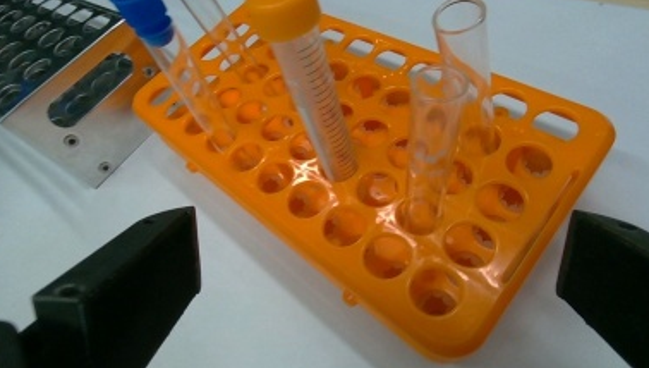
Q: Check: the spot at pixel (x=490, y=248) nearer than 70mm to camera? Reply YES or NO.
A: NO
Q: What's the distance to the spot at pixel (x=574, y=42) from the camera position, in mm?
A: about 236mm
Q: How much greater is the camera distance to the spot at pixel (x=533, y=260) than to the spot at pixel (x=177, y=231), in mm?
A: about 47mm
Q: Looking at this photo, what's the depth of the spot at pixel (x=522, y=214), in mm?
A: about 139mm
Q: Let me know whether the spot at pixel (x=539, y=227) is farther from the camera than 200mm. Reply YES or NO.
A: NO
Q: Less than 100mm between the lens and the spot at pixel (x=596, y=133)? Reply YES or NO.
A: NO
